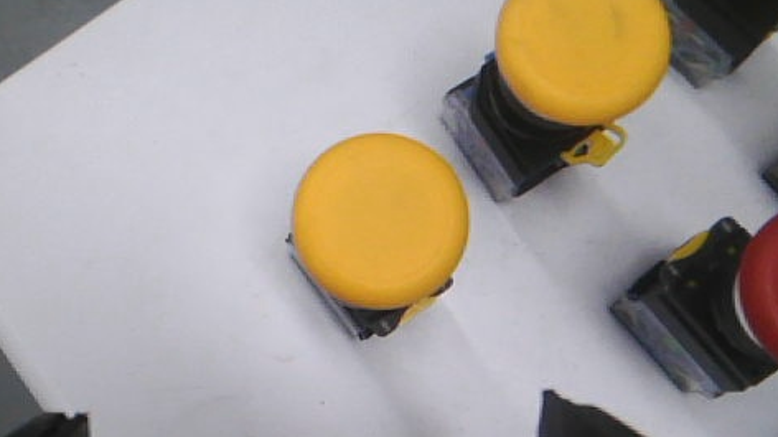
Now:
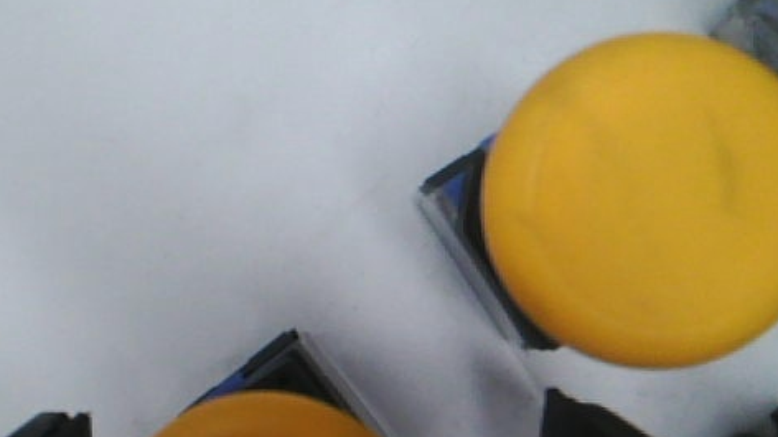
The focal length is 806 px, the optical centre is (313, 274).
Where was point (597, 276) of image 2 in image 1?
[554, 69]
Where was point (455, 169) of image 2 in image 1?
[467, 82]
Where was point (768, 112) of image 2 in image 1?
out of view
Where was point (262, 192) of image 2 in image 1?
[338, 109]
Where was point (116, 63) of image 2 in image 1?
[243, 26]
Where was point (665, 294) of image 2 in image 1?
[588, 79]
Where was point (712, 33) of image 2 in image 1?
hidden
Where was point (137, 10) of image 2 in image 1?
out of view
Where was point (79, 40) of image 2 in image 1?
[219, 11]
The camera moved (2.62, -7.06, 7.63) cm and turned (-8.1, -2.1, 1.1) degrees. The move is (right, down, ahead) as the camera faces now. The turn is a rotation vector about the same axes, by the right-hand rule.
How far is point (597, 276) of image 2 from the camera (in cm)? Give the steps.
Match in image 1: (554, 69)
Lens distortion: small
With the camera's turn undone = (554, 69) rotated by (8.1, 2.1, -1.1) degrees = (594, -66)
Disparity in y = -66 - 276 = -342 px
Pixels from centre = -66 - 274 = -340 px
Depth = (focal length · move down - pixels from centre · move ahead) / disparity = (806 · (-7.06) - (-340) · 7.63) / (-342) = (-5690.36 - (-2594.2)) / (-342) = -3096.16 / (-342) = 9.1 cm
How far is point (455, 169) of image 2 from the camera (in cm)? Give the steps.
Match in image 1: (467, 82)
Lens distortion: small
With the camera's turn undone = (467, 82) rotated by (8.1, 2.1, -1.1) degrees = (501, -49)
Disparity in y = -49 - 169 = -218 px
Pixels from centre = -49 - 274 = -323 px
Depth = (focal length · move down - pixels from centre · move ahead) / disparity = (806 · (-7.06) - (-323) · 7.63) / (-218) = (-5690.36 - (-2464.49)) / (-218) = -3225.87 / (-218) = 14.8 cm
